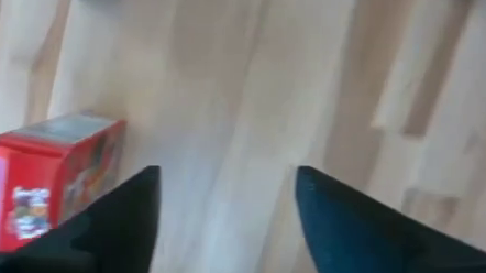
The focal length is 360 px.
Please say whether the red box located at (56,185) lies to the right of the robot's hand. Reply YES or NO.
NO.
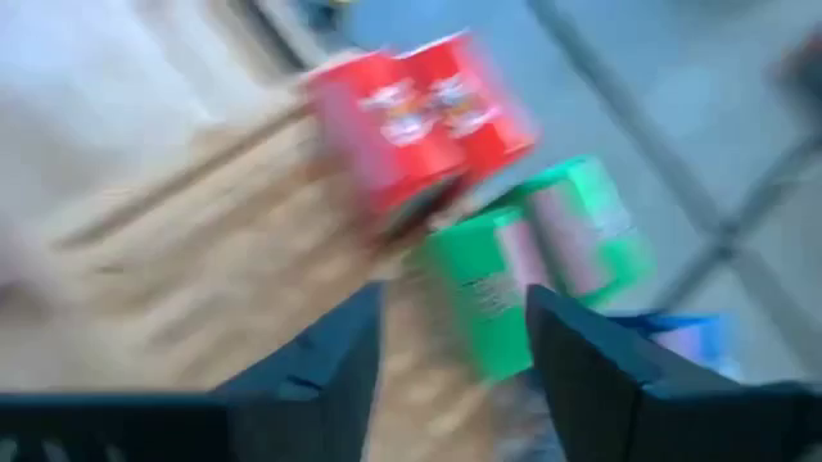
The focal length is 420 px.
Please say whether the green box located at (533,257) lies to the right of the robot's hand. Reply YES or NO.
YES.
